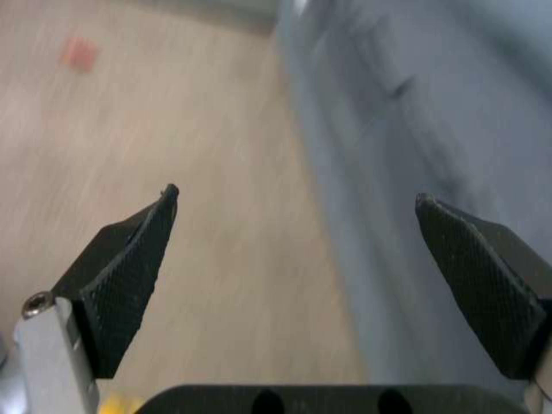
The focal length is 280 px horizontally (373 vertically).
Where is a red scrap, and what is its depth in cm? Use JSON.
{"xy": [79, 54], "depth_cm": 55.9}
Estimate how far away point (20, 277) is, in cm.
36.3
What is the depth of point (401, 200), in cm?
36.5
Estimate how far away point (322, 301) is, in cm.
46.2
